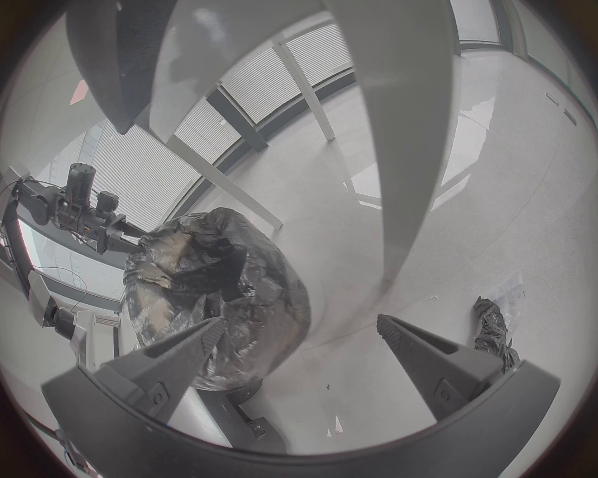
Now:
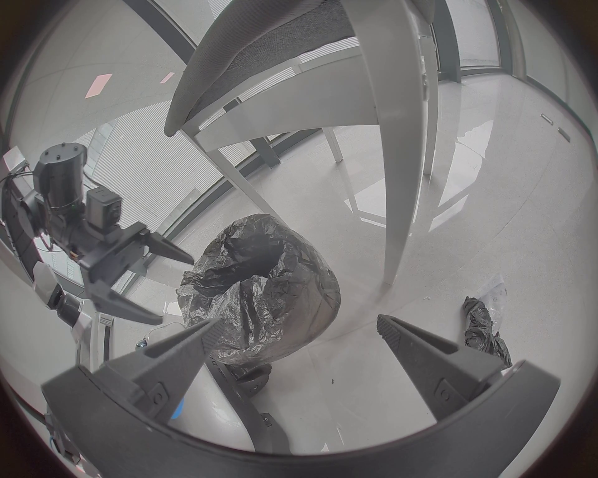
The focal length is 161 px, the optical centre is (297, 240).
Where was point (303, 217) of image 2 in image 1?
[293, 205]
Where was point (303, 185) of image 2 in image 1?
[293, 169]
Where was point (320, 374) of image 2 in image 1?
[315, 378]
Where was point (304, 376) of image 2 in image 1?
[299, 379]
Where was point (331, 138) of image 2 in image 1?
[320, 115]
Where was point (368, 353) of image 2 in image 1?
[366, 358]
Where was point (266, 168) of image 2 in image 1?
[254, 154]
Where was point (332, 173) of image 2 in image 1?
[324, 154]
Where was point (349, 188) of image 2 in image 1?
[343, 169]
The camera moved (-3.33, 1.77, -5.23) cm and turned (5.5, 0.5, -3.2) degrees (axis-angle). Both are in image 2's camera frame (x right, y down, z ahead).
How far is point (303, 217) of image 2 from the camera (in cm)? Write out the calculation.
Match in image 1: (293, 205)
Lens distortion: small
With the camera's turn undone = (293, 205) rotated by (-5.5, -0.5, 3.2) degrees = (293, 221)
Shift in x = 293 - 303 = -10 px
Pixels from centre = 293 - 297 = -4 px
Depth = (focal length × move right - pixels from centre × move ahead) / shift = (161 × (-3.33) - (-4) × (-5.23)) / (-10) = (-536.13 - 20.92) / (-10) = -557.05 / (-10) = 55.7 cm
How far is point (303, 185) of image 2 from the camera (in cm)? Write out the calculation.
Match in image 1: (293, 169)
Lens distortion: small
With the camera's turn undone = (293, 169) rotated by (-5.5, -0.5, 3.2) degrees = (295, 187)
Shift in x = 295 - 303 = -8 px, too small to triangulate
Depth ≈ 62.6 cm
